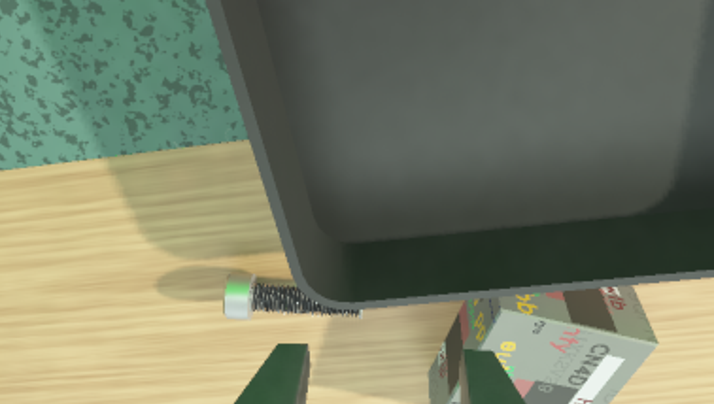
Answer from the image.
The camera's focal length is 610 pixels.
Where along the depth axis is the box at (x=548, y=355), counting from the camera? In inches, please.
Estimated at 8.6 in.
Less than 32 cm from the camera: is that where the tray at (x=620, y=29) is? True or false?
true
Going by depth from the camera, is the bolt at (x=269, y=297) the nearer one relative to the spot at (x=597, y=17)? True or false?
false
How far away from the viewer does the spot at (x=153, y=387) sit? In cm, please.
Depth: 29.2 cm.
